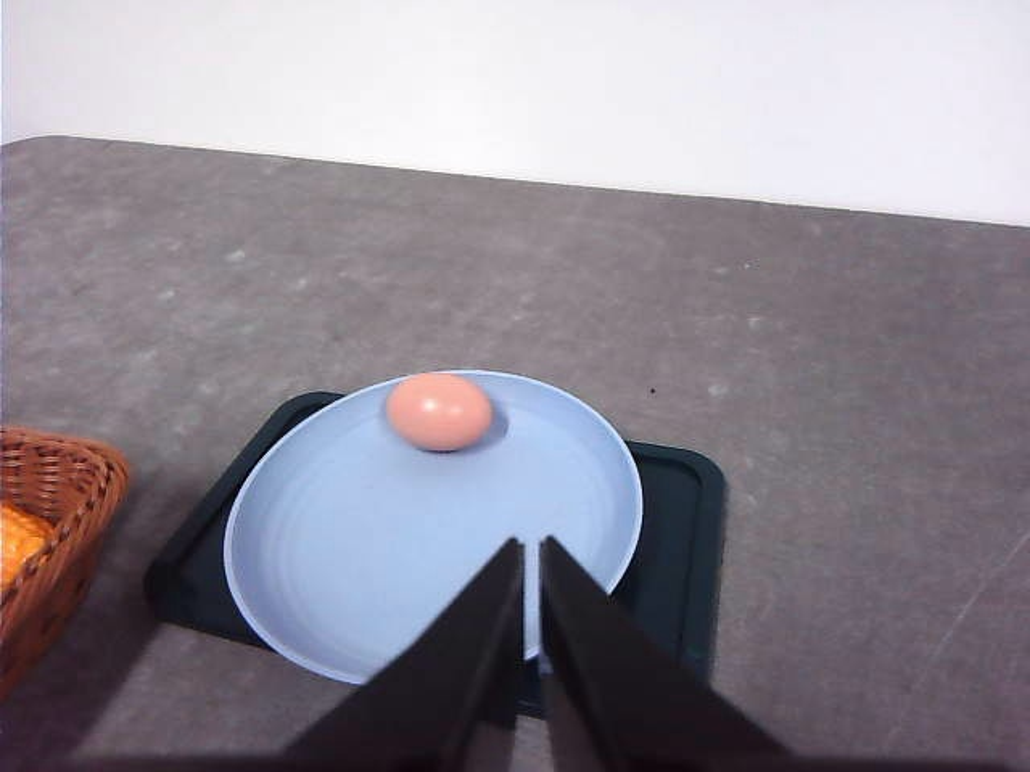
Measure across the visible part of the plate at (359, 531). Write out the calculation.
Real span ≈ 19.5 cm
Edge pixels: (224, 554), (641, 490)
Apparent span = √((641 − 224)² + (554 − 490)²) = 422 px
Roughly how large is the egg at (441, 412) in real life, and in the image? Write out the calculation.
Real span ≈ 5.7 cm
Edge pixels: (387, 412), (491, 412)
Apparent span = 491 − 387 = 104 px
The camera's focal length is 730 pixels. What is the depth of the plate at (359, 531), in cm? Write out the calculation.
Depth = focal length × real span ÷ apparent span = 730 × 19.5 ÷ 422 = 33.7 cm
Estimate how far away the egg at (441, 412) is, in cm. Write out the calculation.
Depth = focal length × real span ÷ apparent span = 730 × 5.7 ÷ 104 = 40.0 cm
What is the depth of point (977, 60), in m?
0.559
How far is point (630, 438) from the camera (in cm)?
43.2
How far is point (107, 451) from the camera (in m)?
0.345
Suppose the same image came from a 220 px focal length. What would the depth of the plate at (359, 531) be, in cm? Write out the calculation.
Depth = focal length × real span ÷ apparent span = 220 × 19.5 ÷ 422 = 10.2 cm
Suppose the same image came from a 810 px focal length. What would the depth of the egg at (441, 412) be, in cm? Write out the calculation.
Depth = focal length × real span ÷ apparent span = 810 × 5.7 ÷ 104 = 44.4 cm
